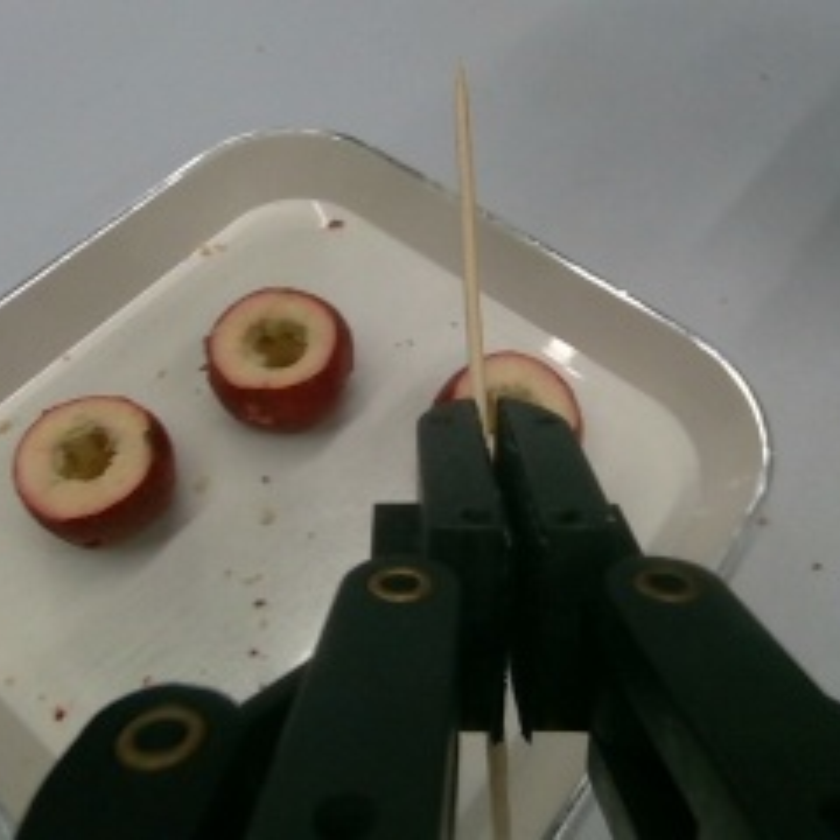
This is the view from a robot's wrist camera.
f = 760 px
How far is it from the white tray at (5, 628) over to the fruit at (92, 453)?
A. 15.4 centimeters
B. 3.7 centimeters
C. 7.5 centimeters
B. 3.7 centimeters
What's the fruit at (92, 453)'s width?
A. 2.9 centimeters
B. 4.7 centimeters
A. 2.9 centimeters
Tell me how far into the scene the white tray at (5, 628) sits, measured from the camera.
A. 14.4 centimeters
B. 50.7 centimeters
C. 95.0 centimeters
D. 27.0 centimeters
A. 14.4 centimeters
